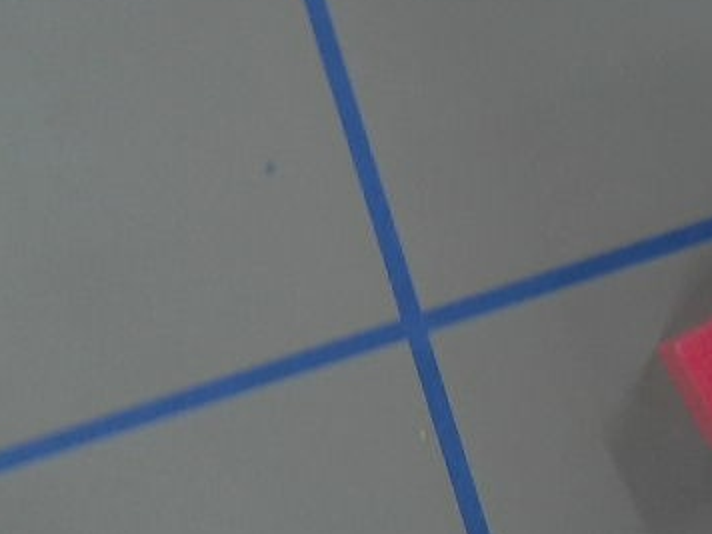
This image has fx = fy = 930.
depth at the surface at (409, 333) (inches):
17.5
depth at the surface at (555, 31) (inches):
17.8
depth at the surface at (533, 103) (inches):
17.7
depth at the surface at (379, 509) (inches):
17.2
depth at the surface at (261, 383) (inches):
17.9
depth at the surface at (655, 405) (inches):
16.6
